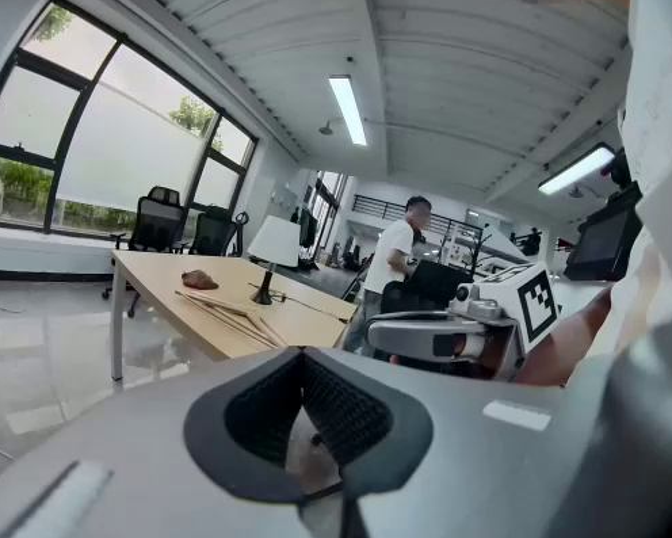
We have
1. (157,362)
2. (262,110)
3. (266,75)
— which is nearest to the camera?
(157,362)

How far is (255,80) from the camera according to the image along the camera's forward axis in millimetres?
1856

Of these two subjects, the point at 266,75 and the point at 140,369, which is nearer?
the point at 140,369

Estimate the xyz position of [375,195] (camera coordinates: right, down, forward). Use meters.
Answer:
(0.905, -1.579, 4.317)

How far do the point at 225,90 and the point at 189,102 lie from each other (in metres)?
0.52

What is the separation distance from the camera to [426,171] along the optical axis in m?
3.41

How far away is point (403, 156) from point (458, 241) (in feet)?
5.43

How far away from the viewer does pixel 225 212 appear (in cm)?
222.3

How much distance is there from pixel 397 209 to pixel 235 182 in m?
3.27

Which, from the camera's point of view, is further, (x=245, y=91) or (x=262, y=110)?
(x=262, y=110)

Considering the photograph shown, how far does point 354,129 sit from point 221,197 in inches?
89.54

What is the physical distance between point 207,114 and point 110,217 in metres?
1.92

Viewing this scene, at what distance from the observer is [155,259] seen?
2.421 feet

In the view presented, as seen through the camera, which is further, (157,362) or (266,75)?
(266,75)

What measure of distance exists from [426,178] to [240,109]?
337.8 centimetres

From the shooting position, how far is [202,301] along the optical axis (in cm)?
58.3

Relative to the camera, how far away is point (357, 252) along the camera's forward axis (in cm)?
447.1

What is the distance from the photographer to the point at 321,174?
4.19 meters

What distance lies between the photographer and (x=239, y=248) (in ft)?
7.69

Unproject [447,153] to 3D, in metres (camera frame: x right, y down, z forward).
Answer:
(1.724, -1.647, 2.651)

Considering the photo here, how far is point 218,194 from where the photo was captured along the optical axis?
276.1 centimetres

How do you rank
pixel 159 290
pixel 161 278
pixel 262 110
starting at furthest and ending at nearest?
1. pixel 262 110
2. pixel 161 278
3. pixel 159 290

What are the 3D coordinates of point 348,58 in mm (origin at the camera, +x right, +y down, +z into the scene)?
(218, -1974, 1384)
